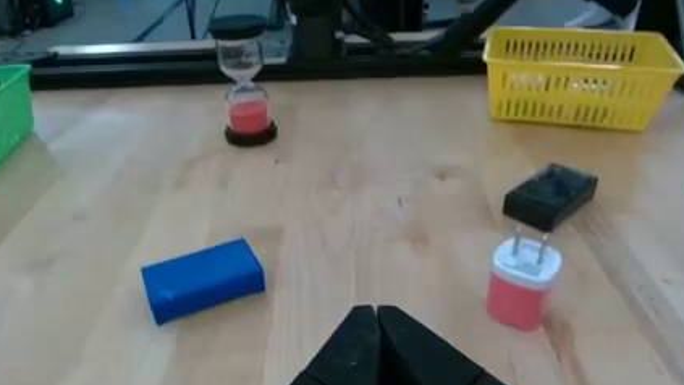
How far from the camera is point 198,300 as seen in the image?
0.894ft

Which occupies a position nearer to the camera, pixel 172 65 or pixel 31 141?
pixel 31 141

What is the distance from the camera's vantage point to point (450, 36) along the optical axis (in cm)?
57.5

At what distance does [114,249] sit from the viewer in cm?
32.8

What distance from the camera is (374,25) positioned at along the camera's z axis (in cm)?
60.7

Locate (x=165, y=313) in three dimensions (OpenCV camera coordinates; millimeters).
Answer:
(-93, 63, 267)

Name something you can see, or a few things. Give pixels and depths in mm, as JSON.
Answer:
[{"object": "black block", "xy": [550, 193], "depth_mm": 342}, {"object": "blue block", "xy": [202, 279], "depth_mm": 276}]

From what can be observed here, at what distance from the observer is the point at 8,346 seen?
10.15 inches

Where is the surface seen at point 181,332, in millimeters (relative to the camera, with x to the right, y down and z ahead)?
(-83, 73, 265)

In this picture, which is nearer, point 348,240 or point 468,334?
point 468,334

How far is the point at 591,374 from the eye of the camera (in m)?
0.24

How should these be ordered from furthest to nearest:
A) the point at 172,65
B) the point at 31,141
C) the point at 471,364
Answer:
1. the point at 172,65
2. the point at 31,141
3. the point at 471,364

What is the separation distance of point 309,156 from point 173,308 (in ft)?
0.64

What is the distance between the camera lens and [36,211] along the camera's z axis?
36.9 cm

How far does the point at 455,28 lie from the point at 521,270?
1.268 ft

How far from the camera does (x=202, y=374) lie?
0.789ft

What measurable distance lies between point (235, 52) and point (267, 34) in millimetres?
257

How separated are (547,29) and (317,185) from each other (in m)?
0.30
